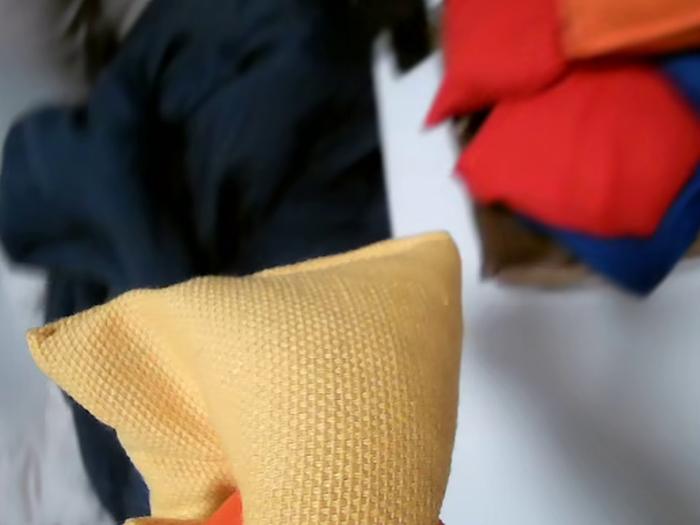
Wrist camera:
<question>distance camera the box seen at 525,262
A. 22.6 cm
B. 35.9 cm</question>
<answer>A</answer>
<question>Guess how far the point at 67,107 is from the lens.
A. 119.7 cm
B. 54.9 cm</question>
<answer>B</answer>
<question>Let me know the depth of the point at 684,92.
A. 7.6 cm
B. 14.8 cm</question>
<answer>B</answer>
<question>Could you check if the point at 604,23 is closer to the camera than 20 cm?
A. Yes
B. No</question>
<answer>A</answer>
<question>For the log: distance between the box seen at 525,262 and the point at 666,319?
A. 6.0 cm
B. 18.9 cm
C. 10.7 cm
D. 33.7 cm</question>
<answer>A</answer>
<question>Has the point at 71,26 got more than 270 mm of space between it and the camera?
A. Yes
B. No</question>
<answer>A</answer>
